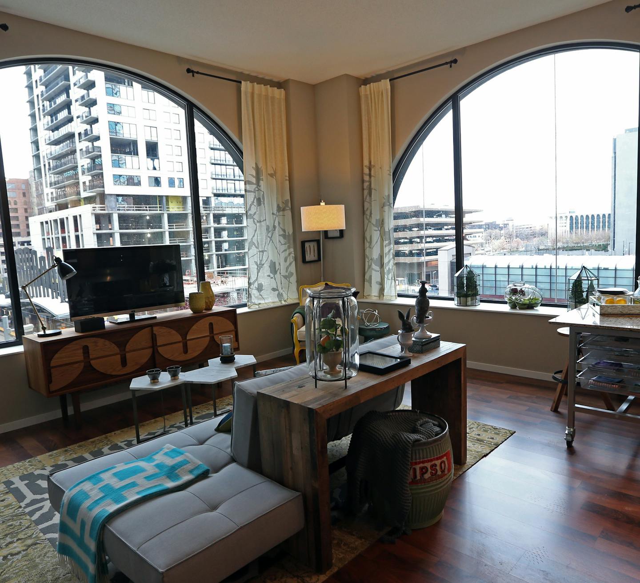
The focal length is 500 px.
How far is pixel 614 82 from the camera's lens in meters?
4.21

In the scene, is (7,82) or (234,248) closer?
(7,82)

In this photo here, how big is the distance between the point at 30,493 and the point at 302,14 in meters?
3.84

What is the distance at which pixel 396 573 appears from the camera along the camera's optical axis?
2.04m

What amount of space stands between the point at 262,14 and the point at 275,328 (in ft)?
10.2

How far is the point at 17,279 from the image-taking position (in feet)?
13.1

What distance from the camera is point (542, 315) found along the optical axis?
432 centimetres

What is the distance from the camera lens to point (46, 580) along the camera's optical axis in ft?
6.81

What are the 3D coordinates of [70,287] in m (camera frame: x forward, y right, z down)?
(3.93, -1.98, -0.03)

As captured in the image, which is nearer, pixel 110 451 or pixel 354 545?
pixel 354 545

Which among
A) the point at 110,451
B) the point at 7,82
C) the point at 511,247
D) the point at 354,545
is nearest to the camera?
the point at 354,545

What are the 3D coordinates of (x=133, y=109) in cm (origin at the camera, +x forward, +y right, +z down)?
(467, -176, -172)

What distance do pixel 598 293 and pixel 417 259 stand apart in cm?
230

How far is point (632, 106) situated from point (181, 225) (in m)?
4.19

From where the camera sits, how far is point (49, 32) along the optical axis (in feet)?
13.0

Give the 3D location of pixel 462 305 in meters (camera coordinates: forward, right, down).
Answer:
(4.94, 1.42, 0.14)

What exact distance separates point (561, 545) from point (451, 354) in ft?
3.29

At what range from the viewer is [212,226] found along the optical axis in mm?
5266

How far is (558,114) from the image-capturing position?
4496 mm

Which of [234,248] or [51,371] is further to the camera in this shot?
[234,248]

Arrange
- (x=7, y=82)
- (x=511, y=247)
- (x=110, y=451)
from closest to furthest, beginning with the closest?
(x=110, y=451)
(x=7, y=82)
(x=511, y=247)

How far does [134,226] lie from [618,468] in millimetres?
4208

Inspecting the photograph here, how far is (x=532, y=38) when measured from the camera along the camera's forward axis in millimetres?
4434
